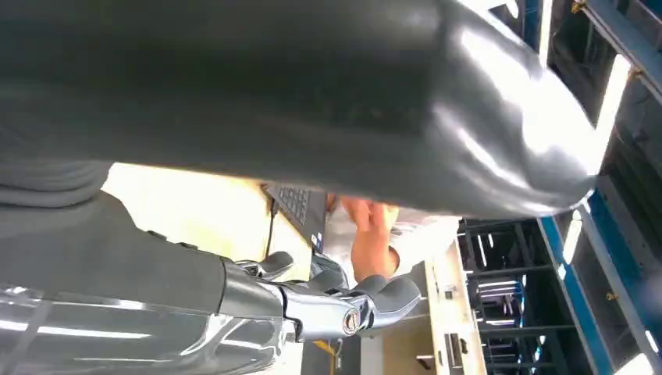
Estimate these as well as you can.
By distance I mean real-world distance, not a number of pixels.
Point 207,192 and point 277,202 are 17.6 centimeters apart.
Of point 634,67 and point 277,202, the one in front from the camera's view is point 277,202.
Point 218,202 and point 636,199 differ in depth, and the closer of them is point 218,202.
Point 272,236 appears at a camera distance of 59.9 centimeters.
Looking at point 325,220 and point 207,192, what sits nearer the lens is point 207,192.
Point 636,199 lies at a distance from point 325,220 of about 359.9 centimeters.
